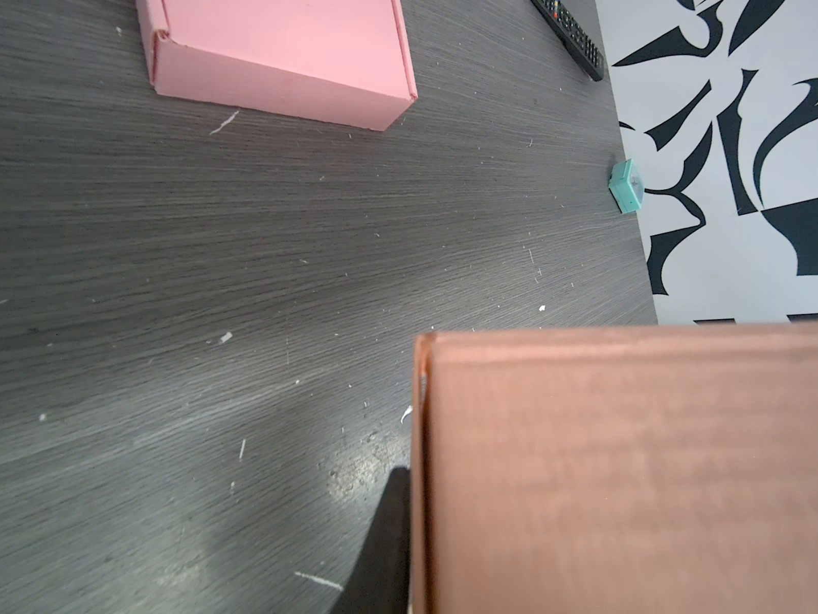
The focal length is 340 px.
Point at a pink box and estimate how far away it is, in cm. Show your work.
Location: (307, 58)
Edges: (148, 65), (411, 65)
Apparent size = 411 - 148 = 263 px
Actual size: about 15.6 cm
Distance = focal length * actual size / apparent size = 340 * 15.6 / 263 = 20.2 cm
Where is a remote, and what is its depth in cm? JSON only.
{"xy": [579, 45], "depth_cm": 50.9}
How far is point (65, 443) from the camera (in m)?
0.146
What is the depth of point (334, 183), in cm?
24.2
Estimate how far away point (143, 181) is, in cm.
17.3
